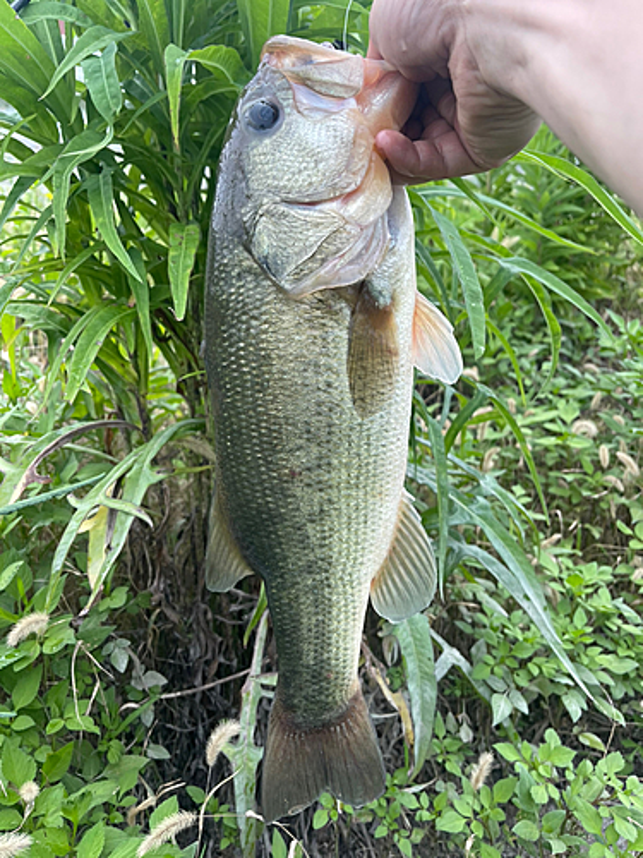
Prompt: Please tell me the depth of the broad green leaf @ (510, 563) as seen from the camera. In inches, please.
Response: The camera is 23.5 inches from the broad green leaf @ (510, 563).

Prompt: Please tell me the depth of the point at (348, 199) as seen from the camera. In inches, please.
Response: The camera is 17.5 inches from the point at (348, 199).

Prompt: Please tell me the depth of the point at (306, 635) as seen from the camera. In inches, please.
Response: The camera is 19.5 inches from the point at (306, 635).

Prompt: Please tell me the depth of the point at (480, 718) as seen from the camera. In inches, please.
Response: The camera is 28.5 inches from the point at (480, 718).

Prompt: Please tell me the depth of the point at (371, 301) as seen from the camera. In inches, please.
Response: The camera is 17.7 inches from the point at (371, 301).

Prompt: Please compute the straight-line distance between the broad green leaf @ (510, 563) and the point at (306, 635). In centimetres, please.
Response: Estimated: 16.1 centimetres.

